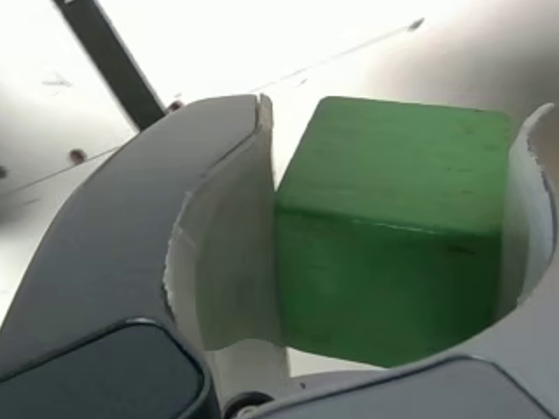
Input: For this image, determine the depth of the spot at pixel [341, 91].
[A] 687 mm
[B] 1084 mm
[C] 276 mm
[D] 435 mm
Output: C
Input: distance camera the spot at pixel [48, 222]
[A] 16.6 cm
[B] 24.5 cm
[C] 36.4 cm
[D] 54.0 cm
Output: C
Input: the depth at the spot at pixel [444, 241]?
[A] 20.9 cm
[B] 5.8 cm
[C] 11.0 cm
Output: C
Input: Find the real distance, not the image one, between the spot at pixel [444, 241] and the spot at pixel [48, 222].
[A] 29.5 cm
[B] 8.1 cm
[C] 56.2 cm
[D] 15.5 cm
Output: A
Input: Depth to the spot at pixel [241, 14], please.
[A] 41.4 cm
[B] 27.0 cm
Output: B
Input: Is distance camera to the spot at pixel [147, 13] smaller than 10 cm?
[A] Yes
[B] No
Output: B
